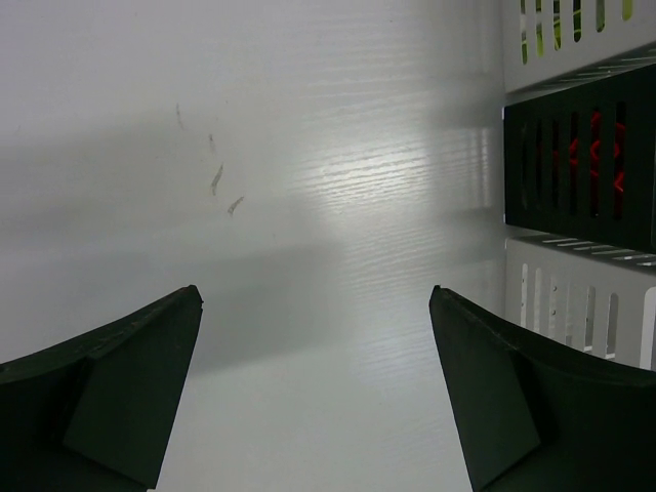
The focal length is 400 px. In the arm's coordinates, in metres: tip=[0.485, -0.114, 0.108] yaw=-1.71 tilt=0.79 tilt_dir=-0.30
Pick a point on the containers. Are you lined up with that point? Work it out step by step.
Containers: at (584, 169)
Going straight down, the gripper lands at: (293, 262)
Gap right in the image ≈ 0.130 m
Gap up in the image ≈ 0.051 m
Image right, in the arm's axes = (cos(yaw), sin(yaw)) = (cos(-1.71), sin(-1.71)) = (-0.139, -0.990)
Image up, in the arm's axes = (-sin(yaw), cos(yaw)) = (0.990, -0.139)
Move = gap right × image right + gap up × image up = 0.130 × (-0.139, -0.990) + 0.051 × (0.990, -0.139) = (0.032, -0.136) m
Goal = tip + move = (0.485, -0.114) + (0.032, -0.136) = (0.517, -0.250) m
Length of the move = √(0.032² + (-0.136)²) = 0.140 m
Lined up (within 0.02 m)? 0.140 ≥ 0.02, so no
